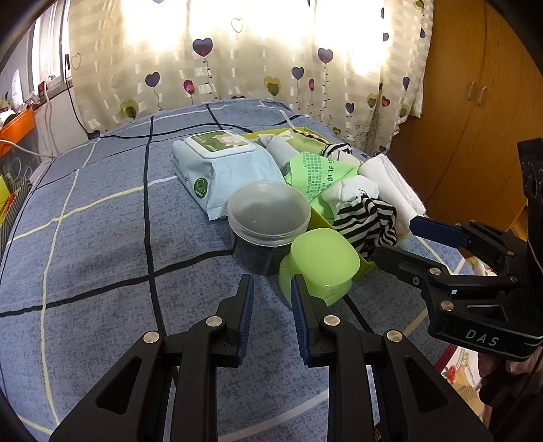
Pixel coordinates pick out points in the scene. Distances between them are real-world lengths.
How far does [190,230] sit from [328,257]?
0.493 ft

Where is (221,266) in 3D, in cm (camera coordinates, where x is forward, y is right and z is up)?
(19.2, -4.6, -3.6)

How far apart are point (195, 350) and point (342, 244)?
124 millimetres

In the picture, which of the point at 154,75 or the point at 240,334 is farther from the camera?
the point at 154,75

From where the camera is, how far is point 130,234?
0.205 m

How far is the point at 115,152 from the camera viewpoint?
0.338m

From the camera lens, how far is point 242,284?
0.107m

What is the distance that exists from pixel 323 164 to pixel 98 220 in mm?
307

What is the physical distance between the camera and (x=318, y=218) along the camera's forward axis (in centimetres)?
21.0

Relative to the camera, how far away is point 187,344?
0.207ft

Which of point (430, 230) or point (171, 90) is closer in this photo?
point (430, 230)

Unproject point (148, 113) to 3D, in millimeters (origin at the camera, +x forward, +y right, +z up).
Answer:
(472, -360, 339)

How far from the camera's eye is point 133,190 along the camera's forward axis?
25.9 centimetres

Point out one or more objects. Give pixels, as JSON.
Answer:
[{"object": "wardrobe", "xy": [475, 102]}]

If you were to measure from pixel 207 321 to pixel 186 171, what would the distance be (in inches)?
8.17

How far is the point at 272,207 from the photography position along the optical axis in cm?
18.6

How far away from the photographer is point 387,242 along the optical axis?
193 millimetres

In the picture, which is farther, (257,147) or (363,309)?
(257,147)
